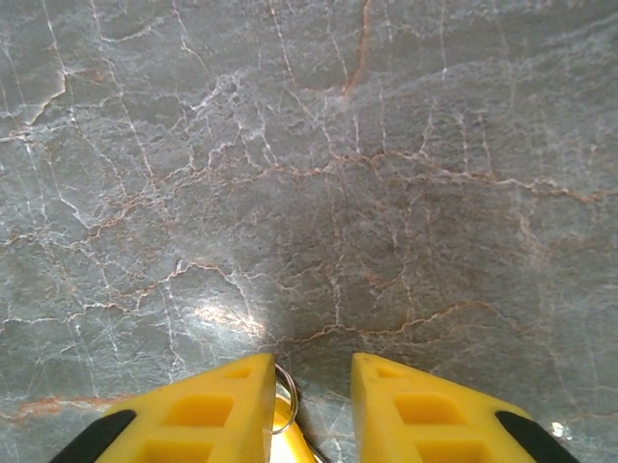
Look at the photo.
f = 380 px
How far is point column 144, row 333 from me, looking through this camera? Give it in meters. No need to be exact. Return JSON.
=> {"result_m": 0.11}
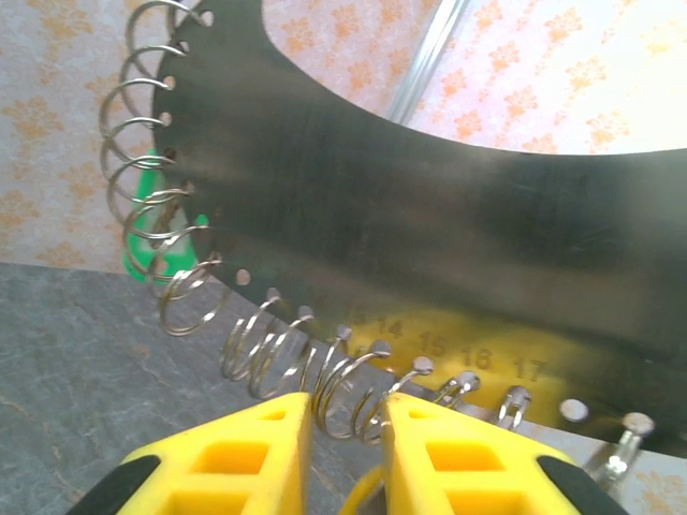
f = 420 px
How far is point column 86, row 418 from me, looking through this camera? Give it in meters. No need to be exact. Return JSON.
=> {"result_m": 0.35}
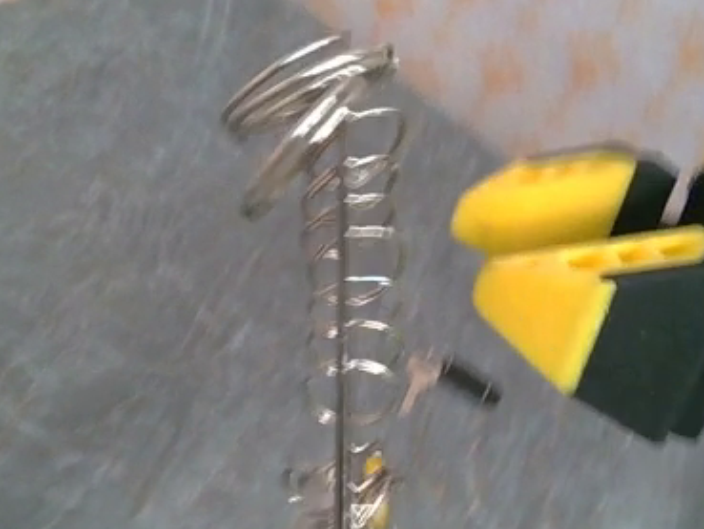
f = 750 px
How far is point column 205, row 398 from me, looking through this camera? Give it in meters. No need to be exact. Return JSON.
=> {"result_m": 0.47}
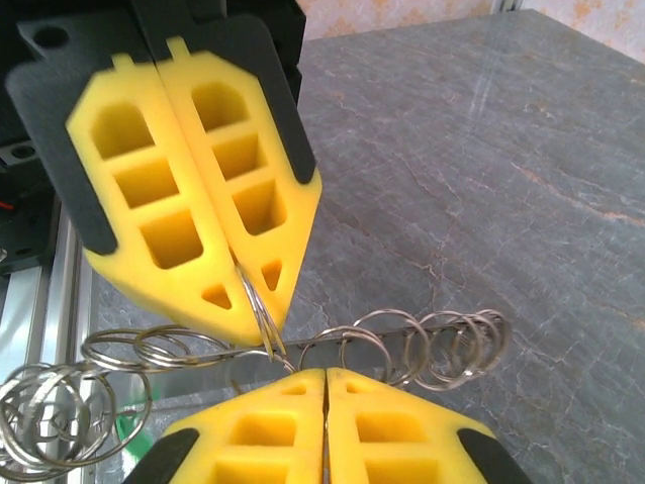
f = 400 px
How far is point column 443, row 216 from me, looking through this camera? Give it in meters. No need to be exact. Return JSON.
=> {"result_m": 0.34}
